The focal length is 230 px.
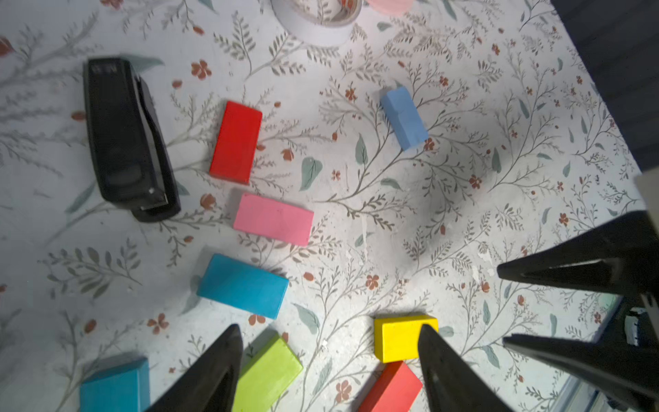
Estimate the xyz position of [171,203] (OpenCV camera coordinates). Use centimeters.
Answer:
(-11.7, -0.2, 17.1)

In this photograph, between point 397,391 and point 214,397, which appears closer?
point 214,397

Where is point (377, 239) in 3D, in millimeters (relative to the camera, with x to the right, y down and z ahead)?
(48, 32, 230)

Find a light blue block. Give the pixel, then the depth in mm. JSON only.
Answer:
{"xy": [404, 117], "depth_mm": 247}

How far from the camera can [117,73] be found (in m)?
0.150

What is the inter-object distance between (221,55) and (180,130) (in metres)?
0.077

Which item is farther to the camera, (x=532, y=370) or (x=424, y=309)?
(x=532, y=370)

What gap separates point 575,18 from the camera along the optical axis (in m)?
0.442

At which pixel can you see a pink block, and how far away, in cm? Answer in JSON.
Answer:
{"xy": [274, 218], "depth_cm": 18.7}

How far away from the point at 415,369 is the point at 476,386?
0.622ft

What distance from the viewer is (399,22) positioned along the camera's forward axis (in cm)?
28.9

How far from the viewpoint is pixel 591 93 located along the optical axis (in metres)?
0.411

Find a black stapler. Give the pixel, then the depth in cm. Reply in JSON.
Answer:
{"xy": [124, 139], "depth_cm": 13.7}

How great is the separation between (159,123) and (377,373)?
0.893 ft

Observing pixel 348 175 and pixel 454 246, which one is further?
pixel 454 246

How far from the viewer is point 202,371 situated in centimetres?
7.0

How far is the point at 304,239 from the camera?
0.192m

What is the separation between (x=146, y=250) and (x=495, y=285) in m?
0.347

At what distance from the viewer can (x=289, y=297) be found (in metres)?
0.195

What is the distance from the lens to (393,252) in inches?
9.18
